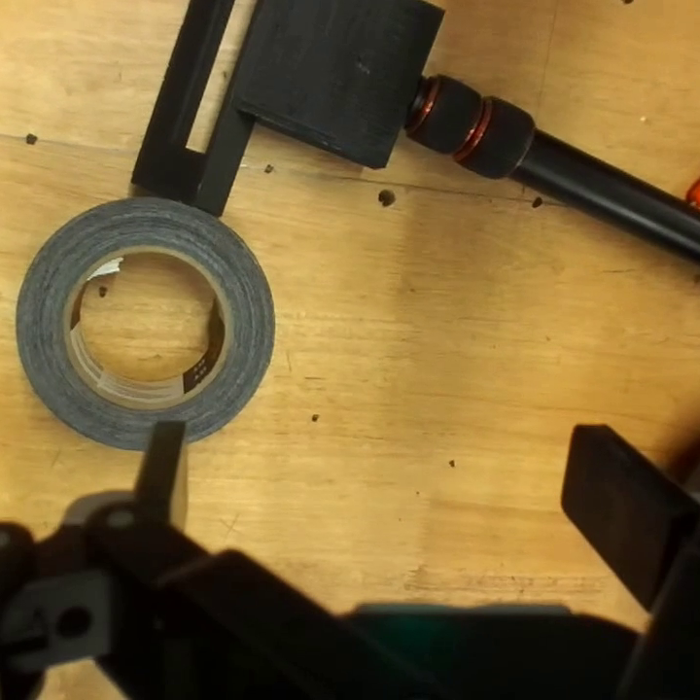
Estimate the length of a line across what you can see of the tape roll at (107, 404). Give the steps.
Real size ≈ 12.6 cm
Edges: (19, 344), (272, 300)
Apparent size = sqrt((272 - 19)^2 + (344 - 300)^2) = 257 px
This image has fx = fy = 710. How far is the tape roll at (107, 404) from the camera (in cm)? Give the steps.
Distance from the camera = focal length * real size / apparent size = 710 * 12.6 / 257 = 34.8 cm
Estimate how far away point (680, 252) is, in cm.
39.0
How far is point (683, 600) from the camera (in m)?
0.089
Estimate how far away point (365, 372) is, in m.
0.421
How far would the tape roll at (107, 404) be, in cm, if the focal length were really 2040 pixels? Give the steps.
Distance from the camera = focal length * real size / apparent size = 2040 * 12.6 / 257 = 100.0 cm
